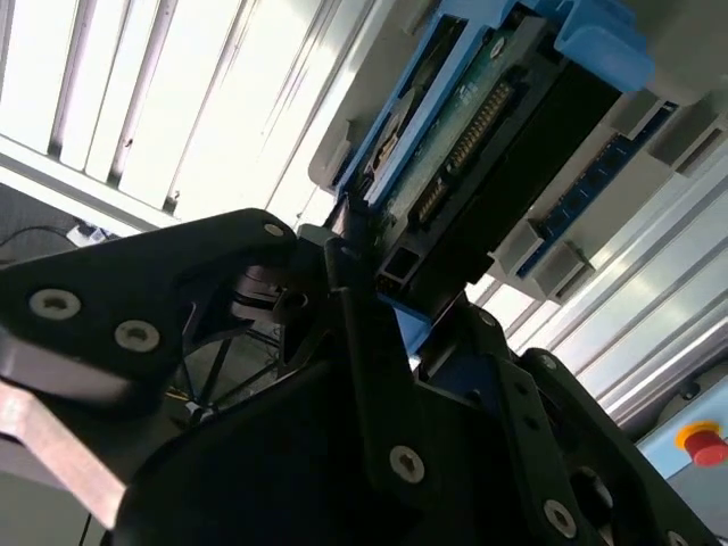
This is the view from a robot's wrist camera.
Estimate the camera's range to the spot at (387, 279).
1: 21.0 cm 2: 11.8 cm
2: 11.8 cm
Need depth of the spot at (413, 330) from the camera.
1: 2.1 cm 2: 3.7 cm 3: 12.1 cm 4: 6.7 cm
3: 12.1 cm
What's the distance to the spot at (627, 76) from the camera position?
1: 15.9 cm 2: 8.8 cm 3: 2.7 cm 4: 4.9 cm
2: 8.8 cm
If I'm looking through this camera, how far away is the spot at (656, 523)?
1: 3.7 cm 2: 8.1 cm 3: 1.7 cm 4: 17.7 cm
2: 8.1 cm
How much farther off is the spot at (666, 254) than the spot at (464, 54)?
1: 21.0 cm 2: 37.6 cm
1: 21.0 cm
